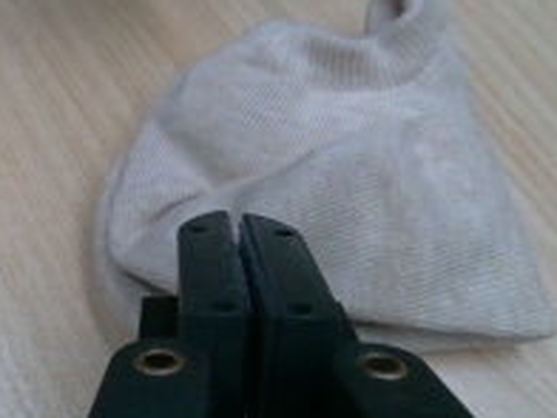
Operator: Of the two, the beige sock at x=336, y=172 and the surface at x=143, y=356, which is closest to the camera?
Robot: the surface at x=143, y=356
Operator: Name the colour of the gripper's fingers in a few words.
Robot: Black
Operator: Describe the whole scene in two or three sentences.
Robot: A crumpled, light greyish-beige piece of knitted fabric that looks like a sock lies on a pale surface with a wood-grain pattern. In the foreground, a black gripper with two fingers held close together points toward it.
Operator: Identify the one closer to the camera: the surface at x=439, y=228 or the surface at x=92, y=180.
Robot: the surface at x=439, y=228
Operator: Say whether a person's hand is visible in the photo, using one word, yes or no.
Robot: No
